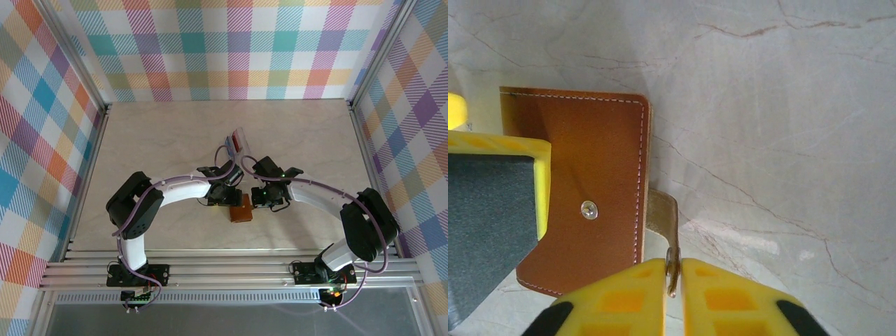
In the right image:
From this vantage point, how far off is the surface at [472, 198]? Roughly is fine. 3 inches.
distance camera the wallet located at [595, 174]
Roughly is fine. 5 inches.
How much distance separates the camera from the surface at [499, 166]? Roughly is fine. 3 inches.
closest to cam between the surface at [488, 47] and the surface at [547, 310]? The surface at [547, 310].
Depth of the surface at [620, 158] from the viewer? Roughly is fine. 5 inches.
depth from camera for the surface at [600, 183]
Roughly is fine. 5 inches.
